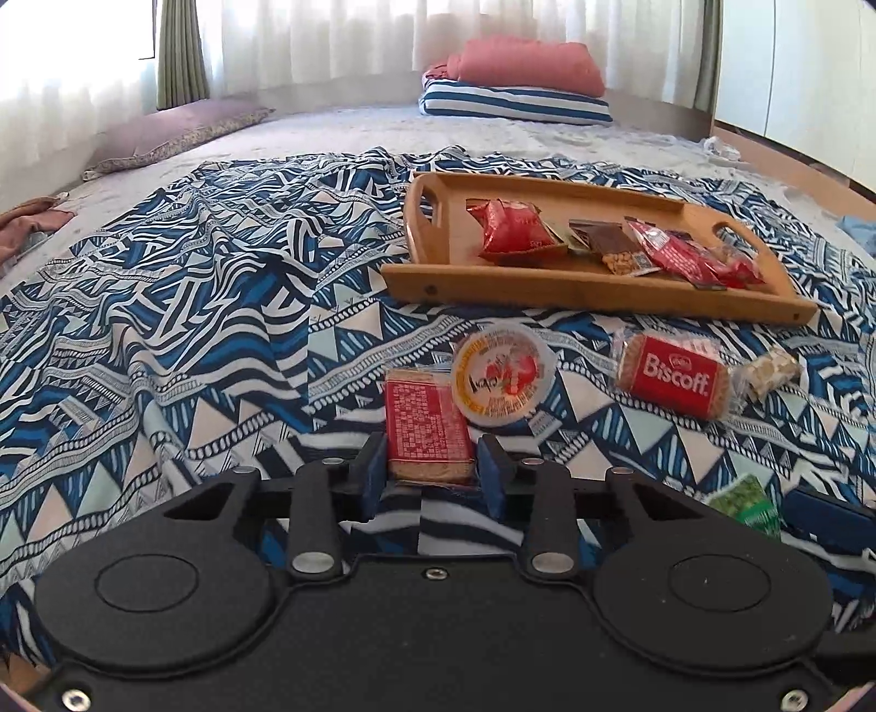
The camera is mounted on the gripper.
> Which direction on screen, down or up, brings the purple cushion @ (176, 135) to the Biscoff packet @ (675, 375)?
down
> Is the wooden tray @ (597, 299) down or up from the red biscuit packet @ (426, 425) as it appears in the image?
up
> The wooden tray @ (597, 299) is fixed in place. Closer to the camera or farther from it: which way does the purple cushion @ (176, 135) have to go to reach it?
closer
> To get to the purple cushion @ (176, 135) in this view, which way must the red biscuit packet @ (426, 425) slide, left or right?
left
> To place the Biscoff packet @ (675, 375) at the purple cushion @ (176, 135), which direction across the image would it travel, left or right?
left
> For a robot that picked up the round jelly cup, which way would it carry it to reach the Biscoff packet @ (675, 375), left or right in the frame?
right
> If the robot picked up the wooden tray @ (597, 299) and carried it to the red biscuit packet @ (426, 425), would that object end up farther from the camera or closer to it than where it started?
closer
